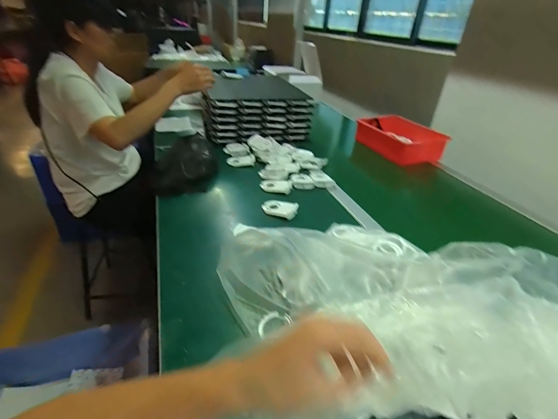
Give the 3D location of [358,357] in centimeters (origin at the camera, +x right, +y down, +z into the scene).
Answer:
(7.1, 13.2, 27.4)

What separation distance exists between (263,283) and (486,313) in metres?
0.319

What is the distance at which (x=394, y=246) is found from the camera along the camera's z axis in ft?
1.894

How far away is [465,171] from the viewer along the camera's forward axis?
1.068 m

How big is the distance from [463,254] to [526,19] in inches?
41.44

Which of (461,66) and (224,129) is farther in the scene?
(461,66)

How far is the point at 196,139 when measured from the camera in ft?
3.141

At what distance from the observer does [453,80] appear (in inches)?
50.53

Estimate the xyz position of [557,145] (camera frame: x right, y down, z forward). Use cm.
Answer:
(85.9, -19.7, 94.6)

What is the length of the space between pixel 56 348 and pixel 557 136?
68.90 inches

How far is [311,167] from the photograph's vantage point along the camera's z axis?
39.26 inches

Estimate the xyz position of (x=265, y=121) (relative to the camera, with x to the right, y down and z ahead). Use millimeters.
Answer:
(-50, -327, 1136)

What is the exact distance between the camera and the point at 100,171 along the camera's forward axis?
1098mm

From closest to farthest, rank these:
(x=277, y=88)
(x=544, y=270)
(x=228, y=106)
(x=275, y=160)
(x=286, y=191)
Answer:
(x=544, y=270)
(x=286, y=191)
(x=275, y=160)
(x=228, y=106)
(x=277, y=88)

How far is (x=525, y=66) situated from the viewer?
103.1 cm

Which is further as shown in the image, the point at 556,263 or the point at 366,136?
the point at 366,136

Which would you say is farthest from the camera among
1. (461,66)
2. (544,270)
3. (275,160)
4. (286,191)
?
(461,66)

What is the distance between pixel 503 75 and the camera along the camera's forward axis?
1072 mm

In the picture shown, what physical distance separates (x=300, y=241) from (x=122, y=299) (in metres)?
1.336

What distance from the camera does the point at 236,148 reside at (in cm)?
106.5

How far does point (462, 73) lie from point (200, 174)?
1.126 m

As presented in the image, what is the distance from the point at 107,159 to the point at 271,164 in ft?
1.954

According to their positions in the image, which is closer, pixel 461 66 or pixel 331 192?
pixel 331 192
